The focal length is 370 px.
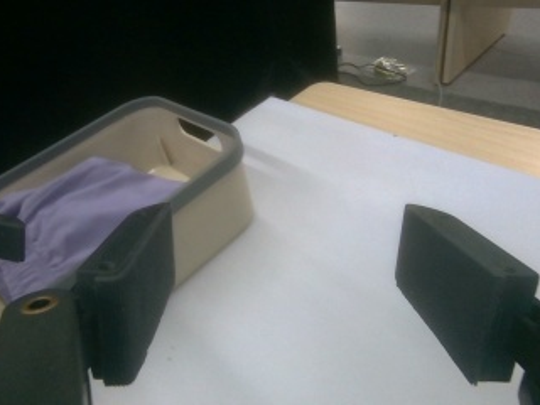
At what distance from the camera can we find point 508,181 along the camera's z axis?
327mm

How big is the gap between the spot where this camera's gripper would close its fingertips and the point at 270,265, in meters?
0.207

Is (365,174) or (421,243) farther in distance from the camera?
(365,174)

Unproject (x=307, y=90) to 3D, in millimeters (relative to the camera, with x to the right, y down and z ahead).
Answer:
(58, -173, 568)

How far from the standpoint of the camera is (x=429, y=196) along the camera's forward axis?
13.14 inches

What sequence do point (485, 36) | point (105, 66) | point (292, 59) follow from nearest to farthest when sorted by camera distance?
point (105, 66), point (292, 59), point (485, 36)

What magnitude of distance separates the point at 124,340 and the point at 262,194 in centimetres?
31.8

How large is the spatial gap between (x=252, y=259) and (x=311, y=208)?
3.02 inches

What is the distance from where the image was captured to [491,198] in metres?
0.318

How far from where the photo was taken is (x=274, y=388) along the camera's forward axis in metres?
0.241

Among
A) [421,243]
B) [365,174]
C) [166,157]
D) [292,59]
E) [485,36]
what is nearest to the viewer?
[421,243]

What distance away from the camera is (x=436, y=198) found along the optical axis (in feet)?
1.086

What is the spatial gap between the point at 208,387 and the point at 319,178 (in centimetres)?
22.2

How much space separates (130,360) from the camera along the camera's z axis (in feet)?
0.220

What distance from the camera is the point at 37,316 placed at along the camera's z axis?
5.9 cm

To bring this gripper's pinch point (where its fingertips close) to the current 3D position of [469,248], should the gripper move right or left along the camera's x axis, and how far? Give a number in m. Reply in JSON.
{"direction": "right", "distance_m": 0.038}

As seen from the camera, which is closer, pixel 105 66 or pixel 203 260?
pixel 203 260

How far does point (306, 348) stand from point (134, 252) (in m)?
0.212

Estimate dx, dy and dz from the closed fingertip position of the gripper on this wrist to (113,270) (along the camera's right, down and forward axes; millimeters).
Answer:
(-32, 6, -47)

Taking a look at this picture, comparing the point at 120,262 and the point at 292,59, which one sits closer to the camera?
the point at 120,262

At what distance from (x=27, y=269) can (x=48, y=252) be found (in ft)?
0.079

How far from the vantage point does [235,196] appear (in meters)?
0.318

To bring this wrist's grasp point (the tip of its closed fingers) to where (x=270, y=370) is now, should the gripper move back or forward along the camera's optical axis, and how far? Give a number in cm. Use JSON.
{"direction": "forward", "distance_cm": 13.8}

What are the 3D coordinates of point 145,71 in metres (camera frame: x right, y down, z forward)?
(-0.337, -0.355, 0.977)

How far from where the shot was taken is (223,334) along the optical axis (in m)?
0.276

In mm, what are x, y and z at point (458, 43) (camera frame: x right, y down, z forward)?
(795, -676, 1583)

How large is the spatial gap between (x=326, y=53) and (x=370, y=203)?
1.159 m
